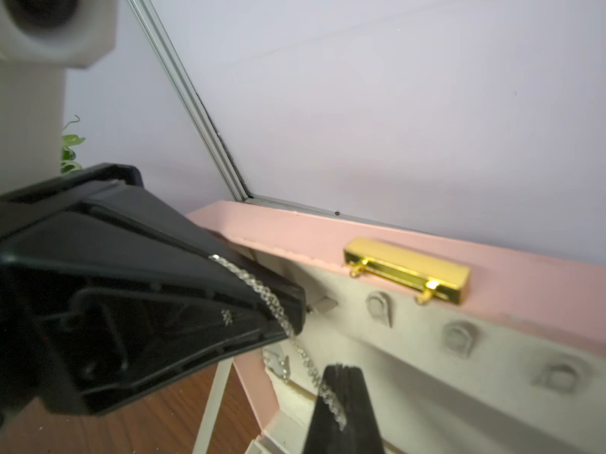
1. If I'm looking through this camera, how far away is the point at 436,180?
351 mm
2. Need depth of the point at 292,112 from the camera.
469 mm
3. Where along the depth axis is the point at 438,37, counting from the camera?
266 mm
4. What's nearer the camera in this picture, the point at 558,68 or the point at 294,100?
The point at 558,68
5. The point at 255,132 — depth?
574 mm
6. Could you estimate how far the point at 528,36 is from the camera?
218 mm
